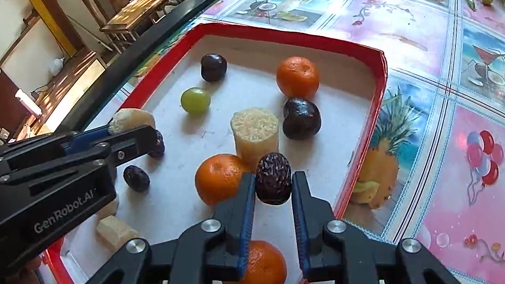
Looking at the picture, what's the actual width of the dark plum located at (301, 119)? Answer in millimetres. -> 25 mm
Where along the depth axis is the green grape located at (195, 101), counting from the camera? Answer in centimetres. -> 19.5 cm
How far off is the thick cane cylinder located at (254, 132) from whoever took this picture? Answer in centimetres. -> 14.3 cm
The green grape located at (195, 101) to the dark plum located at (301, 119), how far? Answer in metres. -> 0.090 m
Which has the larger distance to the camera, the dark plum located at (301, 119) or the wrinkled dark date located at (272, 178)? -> the dark plum
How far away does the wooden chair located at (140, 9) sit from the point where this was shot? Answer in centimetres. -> 111.2 cm
